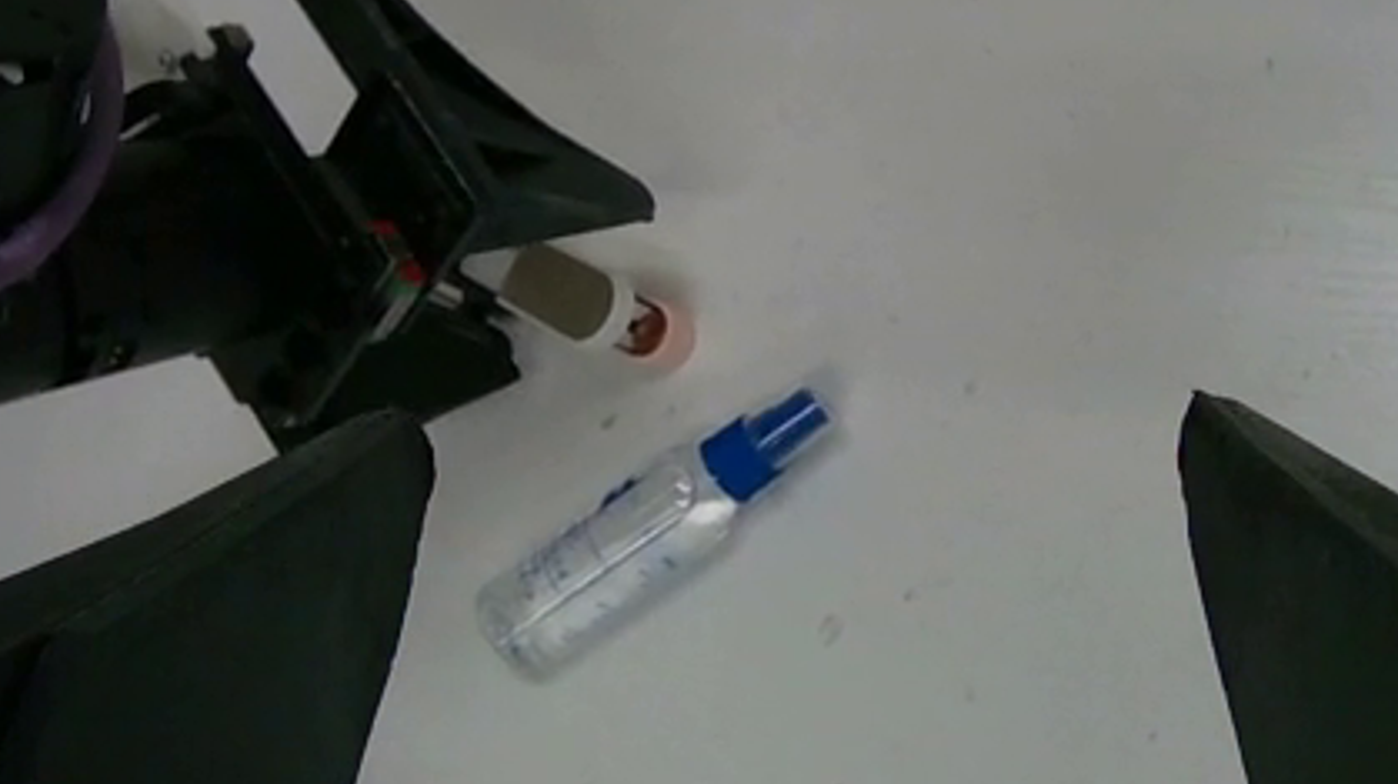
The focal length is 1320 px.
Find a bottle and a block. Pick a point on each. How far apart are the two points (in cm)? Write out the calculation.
Bottle: at (648, 535), depth ≈ 39.7 cm
Block: at (578, 298), depth ≈ 42.0 cm
Offset in the image plane ≈ 7.5 cm
Depth offset = 42.0 − 39.7 = 2.3 cm
Straight-line distance = √(offset in the image plane² + depth offset²) = √(7.5² + 2.3²) = 7.8 cm
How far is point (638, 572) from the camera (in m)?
0.40
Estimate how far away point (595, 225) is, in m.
0.38
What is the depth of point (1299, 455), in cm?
12.1
